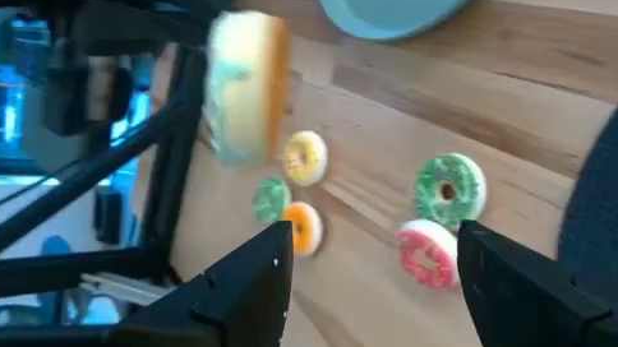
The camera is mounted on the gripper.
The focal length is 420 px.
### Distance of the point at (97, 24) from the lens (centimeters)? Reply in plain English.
From where the picture was taken, the point at (97, 24) is about 20 centimeters away.

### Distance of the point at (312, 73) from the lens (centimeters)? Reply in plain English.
From where the picture was taken, the point at (312, 73) is about 39 centimeters away.

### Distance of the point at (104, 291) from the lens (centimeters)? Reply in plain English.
From where the picture was taken, the point at (104, 291) is about 55 centimeters away.

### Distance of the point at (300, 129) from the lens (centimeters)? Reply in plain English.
From where the picture was taken, the point at (300, 129) is about 40 centimeters away.

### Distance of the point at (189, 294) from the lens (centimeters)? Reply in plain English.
From where the picture was taken, the point at (189, 294) is about 7 centimeters away.

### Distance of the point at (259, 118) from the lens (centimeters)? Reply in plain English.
From where the picture was taken, the point at (259, 118) is about 17 centimeters away.

